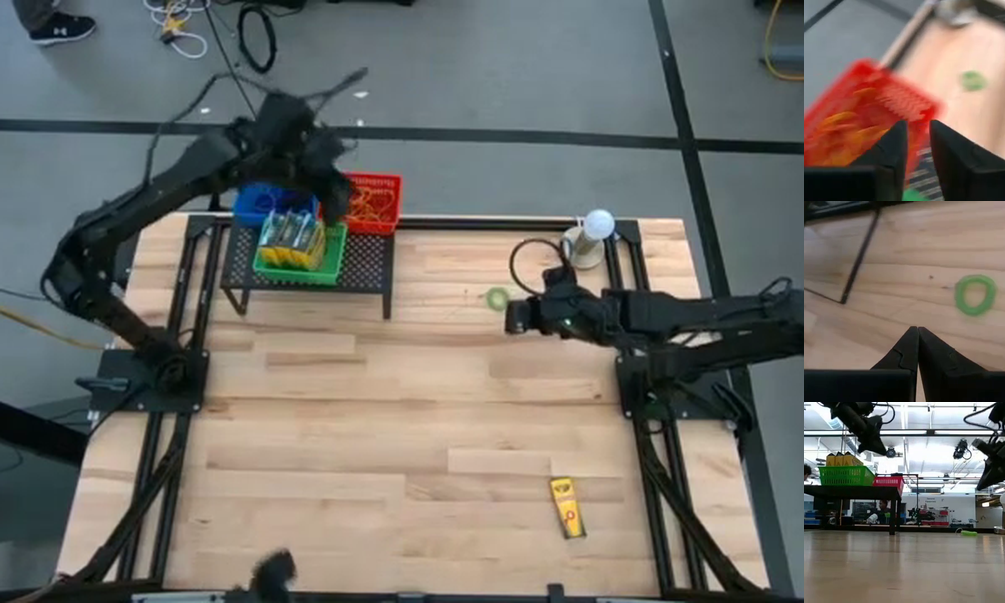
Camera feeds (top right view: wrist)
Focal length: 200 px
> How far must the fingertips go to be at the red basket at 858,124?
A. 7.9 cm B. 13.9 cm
B.
